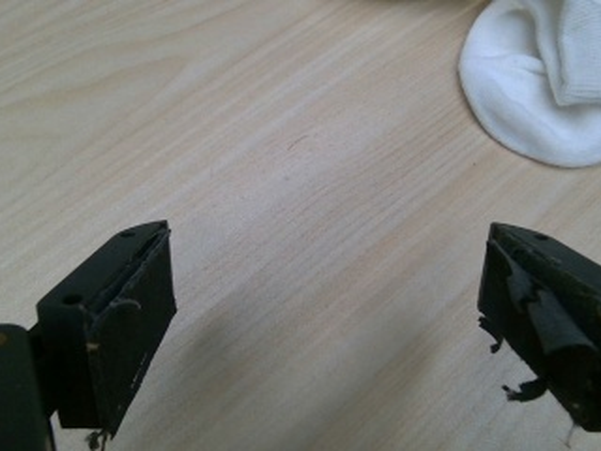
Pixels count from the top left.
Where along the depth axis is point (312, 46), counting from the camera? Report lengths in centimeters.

16.7 cm, roughly.

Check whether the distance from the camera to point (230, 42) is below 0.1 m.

No.

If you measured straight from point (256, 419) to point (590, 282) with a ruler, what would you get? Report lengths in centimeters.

roughly 8.2 cm

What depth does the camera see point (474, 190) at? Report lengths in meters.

Around 0.140 m.

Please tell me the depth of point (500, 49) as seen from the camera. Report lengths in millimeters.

It's about 170 mm away.

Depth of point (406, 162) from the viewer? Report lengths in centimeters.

It's roughly 14.4 cm from the lens.

